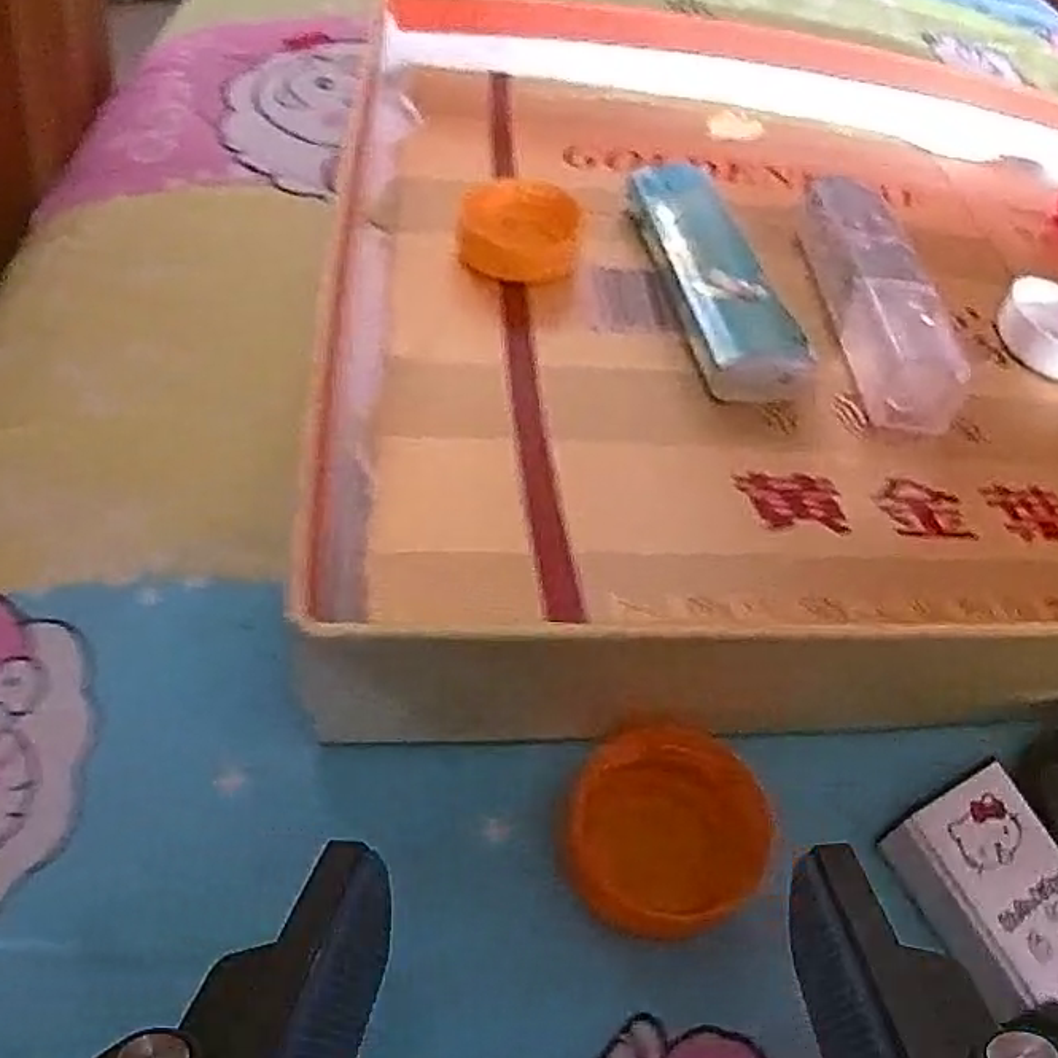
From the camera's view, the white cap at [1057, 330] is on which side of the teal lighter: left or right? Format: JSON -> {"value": "right"}
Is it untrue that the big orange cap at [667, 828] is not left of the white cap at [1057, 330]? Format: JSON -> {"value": "yes"}
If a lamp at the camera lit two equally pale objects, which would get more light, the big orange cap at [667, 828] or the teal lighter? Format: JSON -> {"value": "the big orange cap"}
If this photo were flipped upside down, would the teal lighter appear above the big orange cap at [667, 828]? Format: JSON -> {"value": "no"}
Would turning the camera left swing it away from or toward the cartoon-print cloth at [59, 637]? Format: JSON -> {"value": "toward"}
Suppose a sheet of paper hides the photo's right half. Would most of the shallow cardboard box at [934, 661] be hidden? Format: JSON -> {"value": "yes"}
